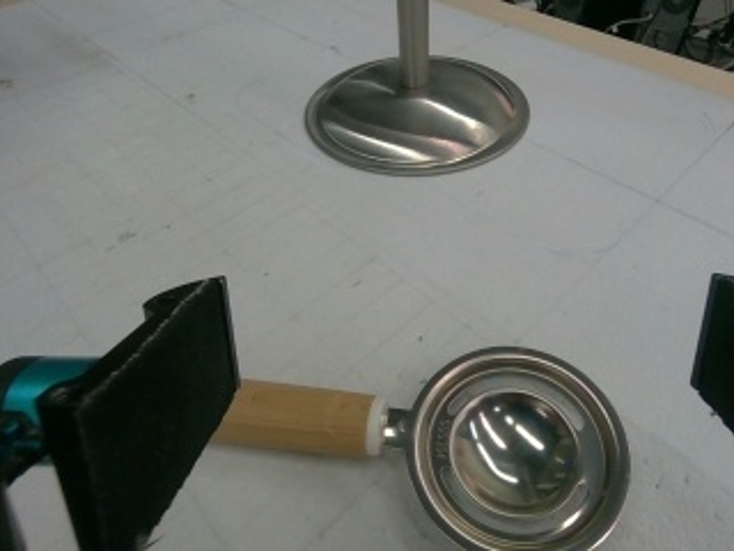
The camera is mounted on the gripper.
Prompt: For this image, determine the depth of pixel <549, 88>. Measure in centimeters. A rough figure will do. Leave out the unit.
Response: 33

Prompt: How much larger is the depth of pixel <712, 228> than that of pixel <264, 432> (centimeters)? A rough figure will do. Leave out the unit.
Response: 6

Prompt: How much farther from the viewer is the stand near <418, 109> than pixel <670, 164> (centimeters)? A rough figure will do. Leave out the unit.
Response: 4

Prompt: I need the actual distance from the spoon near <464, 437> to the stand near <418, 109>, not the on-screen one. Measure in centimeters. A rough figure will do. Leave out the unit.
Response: 21

